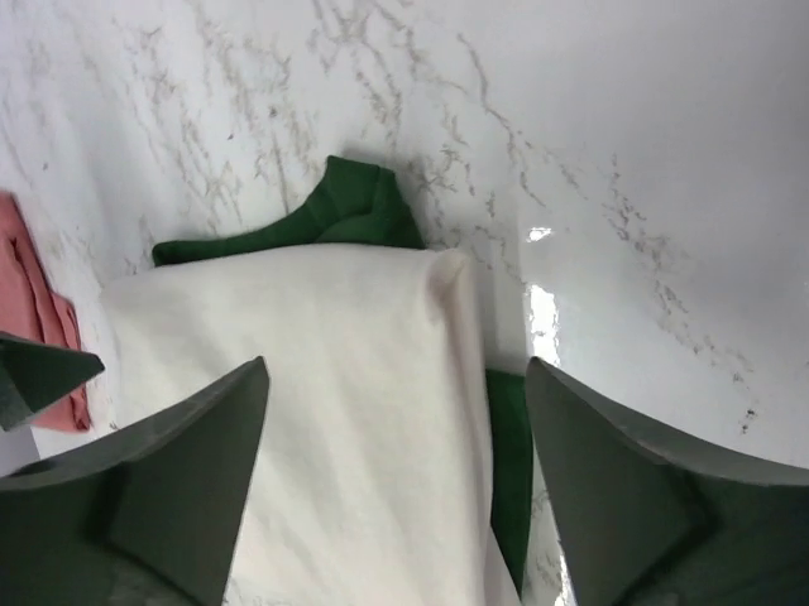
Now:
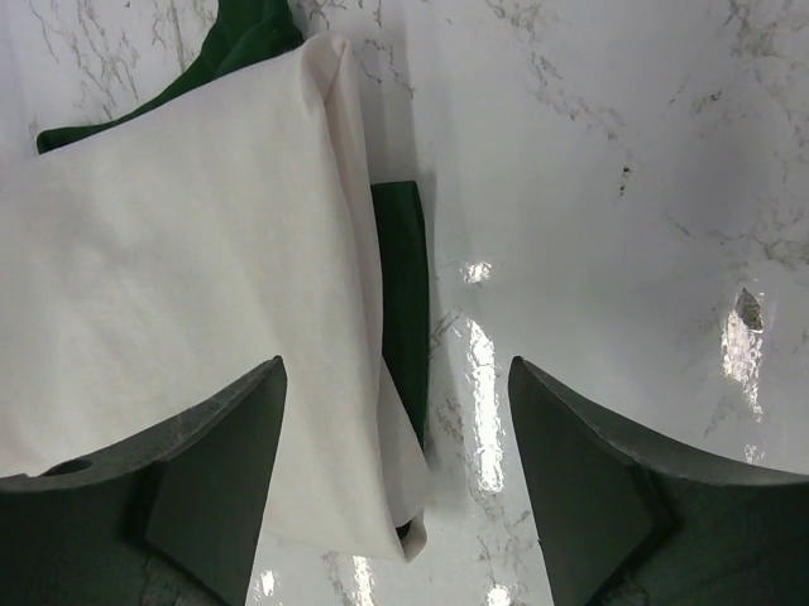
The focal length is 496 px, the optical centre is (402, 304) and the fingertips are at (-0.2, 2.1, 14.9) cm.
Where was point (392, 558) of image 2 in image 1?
out of view
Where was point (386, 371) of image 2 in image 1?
[492, 537]
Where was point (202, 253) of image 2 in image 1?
[316, 408]
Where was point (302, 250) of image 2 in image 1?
[420, 444]
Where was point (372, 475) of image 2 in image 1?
out of view
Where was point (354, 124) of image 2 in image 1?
[471, 330]
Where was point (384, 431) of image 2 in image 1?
[489, 591]
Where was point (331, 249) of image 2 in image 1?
[449, 451]
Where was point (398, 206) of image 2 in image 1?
[510, 396]
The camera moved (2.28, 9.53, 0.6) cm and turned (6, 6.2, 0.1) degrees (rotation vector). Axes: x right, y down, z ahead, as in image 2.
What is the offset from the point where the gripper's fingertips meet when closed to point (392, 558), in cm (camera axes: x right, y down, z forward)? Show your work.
Same point in image 1: out of view, so can't triangulate
Estimated depth ≈ 19.1 cm
Right of the camera = (x - centre x) * depth / focal length = (392 - 402) * 19.1 / 496 = -0.4 cm
Down from the camera = (y - centre y) * depth / focal length = (558 - 304) * 19.1 / 496 = 9.8 cm
From the fingertips = (right, down, depth) - fingertips = (-0.4, 9.8, 19.1) - (-0.2, 2.1, 14.9) = (-0.2, 7.7, 4.2) cm
Between the fingers? no
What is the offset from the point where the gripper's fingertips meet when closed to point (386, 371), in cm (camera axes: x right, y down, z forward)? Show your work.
Same point in image 1: (492, 537)
Lens distortion: small
Without the rotation = (492, 537) rotated by (-6, -6.2, -0.1) degrees = (441, 600)
Parallax in y = 600 - 371 = 229 px
Pixels from centre = 600 - 304 = 296 px
Depth = (focal length * move down - pixels from centre * move ahead) / parallax = (496 * 9.53 - 296 * 0.6) / 229 = (4726.88 - 177.6) / 229 = 4549.28 / 229 = 19.9 cm
Right of the camera = (x - centre x) * depth / focal length = (386 - 402) * 19.9 / 496 = -0.6 cm
Down from the camera = (y - centre y) * depth / focal length = (371 - 304) * 19.9 / 496 = 2.7 cm
From the fingertips = (right, down, depth) - fingertips = (-0.6, 2.7, 19.9) - (-0.2, 2.1, 14.9) = (-0.4, 0.6, 5.0) cm
Between the fingers? no
